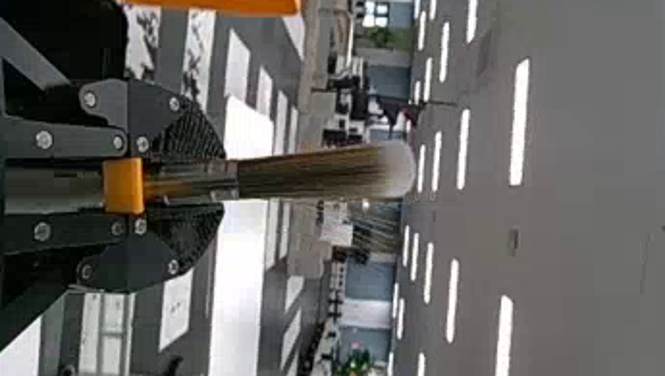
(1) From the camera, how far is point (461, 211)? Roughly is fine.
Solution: 656cm
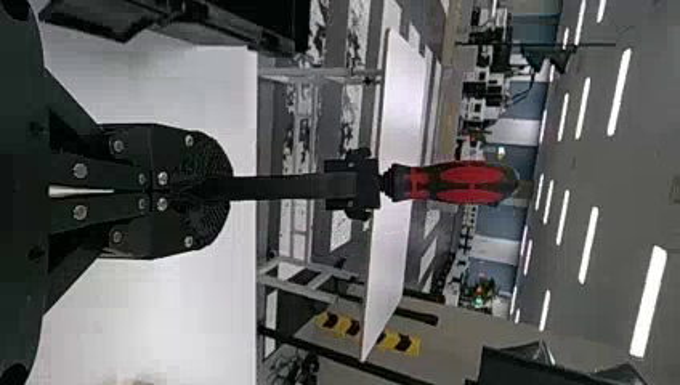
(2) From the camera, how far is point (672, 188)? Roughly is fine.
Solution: 327cm
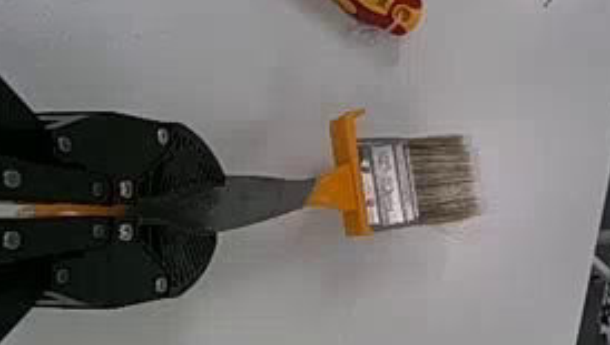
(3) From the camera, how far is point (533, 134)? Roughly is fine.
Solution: 38cm
